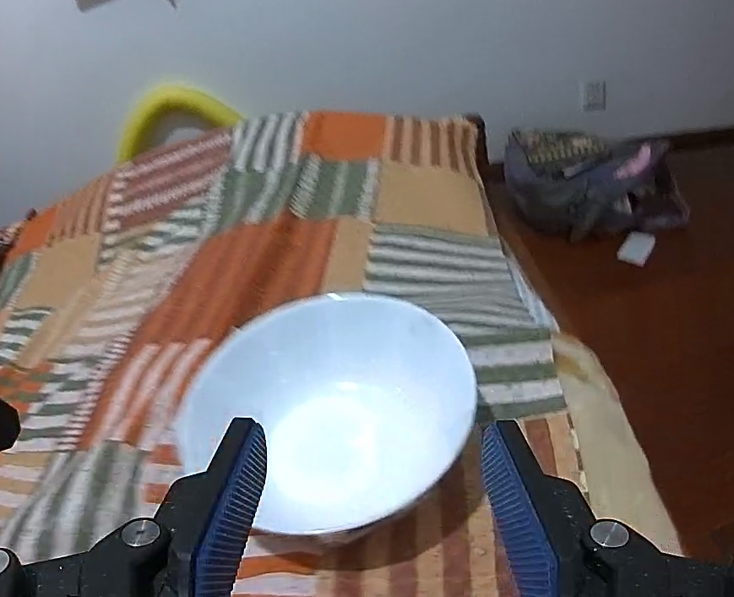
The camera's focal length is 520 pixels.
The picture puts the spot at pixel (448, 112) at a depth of 1.4 m.
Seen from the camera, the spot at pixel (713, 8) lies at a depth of 1.3 m.
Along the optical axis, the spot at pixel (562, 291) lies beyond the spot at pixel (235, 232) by 0.6 m.
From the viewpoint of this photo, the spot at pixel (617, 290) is 1.1 m away.
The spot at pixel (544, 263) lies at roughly 1.2 m from the camera.
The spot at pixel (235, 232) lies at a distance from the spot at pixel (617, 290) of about 0.9 m.
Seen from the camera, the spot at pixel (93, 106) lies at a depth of 1.3 m.
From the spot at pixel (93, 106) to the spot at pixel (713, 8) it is 2.0 m.
